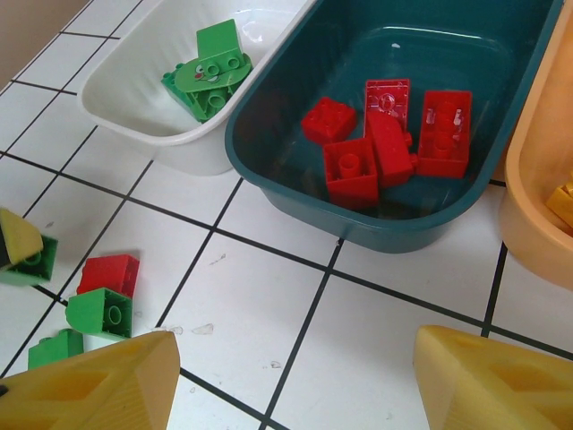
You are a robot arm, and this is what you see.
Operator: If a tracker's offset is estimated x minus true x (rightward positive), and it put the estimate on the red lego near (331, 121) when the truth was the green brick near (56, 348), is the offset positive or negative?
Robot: positive
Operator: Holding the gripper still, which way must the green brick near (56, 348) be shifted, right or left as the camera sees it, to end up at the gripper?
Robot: right
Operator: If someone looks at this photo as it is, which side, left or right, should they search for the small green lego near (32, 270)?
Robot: left
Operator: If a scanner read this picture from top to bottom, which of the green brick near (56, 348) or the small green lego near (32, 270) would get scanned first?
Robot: the small green lego
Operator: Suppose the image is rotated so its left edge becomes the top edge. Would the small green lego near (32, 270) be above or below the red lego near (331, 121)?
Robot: above
